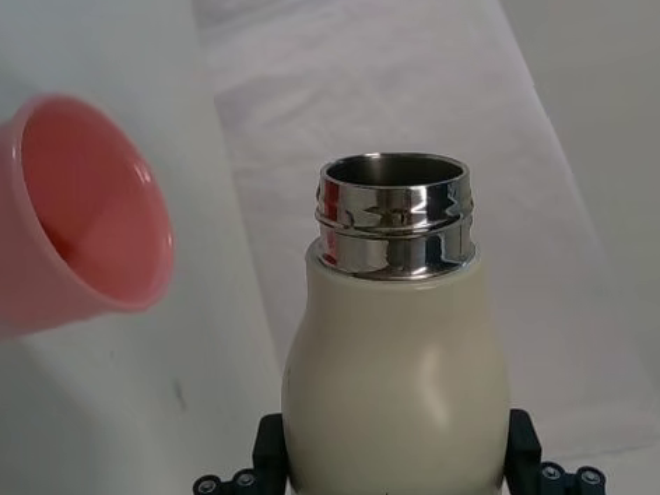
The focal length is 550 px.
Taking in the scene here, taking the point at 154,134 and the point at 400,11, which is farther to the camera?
the point at 400,11

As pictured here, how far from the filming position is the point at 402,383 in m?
0.139

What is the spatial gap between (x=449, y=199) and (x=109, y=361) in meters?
0.206

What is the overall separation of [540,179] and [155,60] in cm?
35.5

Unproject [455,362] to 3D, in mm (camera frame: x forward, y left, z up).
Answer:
(140, -32, -30)

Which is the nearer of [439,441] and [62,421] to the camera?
[439,441]

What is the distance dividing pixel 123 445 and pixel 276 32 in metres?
0.492

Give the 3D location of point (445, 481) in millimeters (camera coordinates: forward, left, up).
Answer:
(142, -30, -62)

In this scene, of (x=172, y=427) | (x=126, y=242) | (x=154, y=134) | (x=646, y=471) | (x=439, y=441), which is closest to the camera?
(x=439, y=441)

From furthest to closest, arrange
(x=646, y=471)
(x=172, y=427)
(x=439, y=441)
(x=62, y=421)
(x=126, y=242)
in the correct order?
(x=646, y=471)
(x=172, y=427)
(x=62, y=421)
(x=126, y=242)
(x=439, y=441)

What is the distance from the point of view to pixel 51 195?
194 mm

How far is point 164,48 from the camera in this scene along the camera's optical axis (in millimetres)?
477

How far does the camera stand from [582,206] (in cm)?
50.6

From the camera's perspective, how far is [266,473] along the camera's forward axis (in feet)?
0.512

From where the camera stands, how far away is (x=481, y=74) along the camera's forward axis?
21.66 inches

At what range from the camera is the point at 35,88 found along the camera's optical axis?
295mm

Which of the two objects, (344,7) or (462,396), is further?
(344,7)

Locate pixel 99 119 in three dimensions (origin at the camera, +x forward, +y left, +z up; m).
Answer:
(0.178, 0.071, 0.040)

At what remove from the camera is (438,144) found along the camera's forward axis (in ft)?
1.793

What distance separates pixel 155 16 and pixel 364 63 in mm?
212

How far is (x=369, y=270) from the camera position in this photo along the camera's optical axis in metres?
0.138

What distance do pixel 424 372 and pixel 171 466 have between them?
0.203 meters

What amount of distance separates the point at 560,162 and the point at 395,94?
0.594ft
